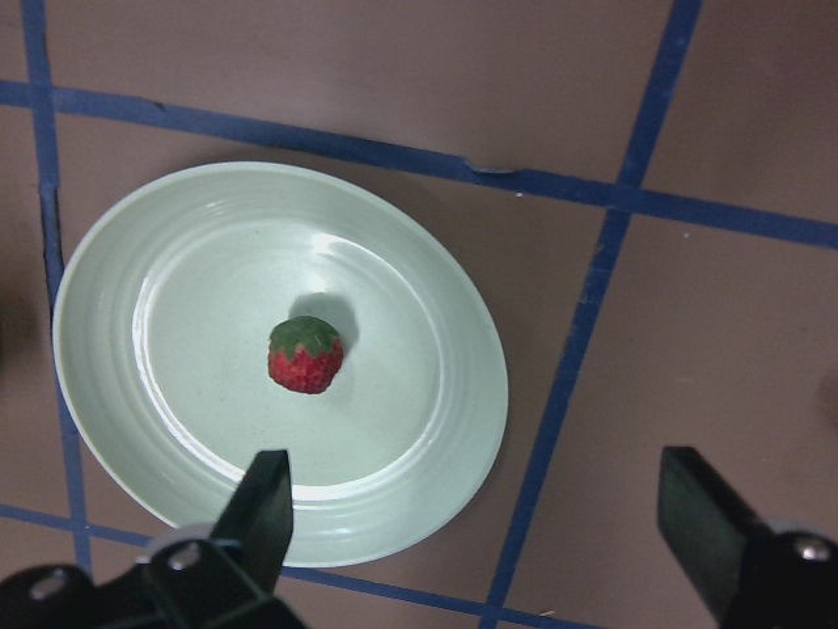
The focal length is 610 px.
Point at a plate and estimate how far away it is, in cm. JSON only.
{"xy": [178, 285], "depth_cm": 26.6}
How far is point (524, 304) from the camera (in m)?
0.261
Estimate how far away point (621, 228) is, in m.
0.243
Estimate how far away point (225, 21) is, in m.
0.226
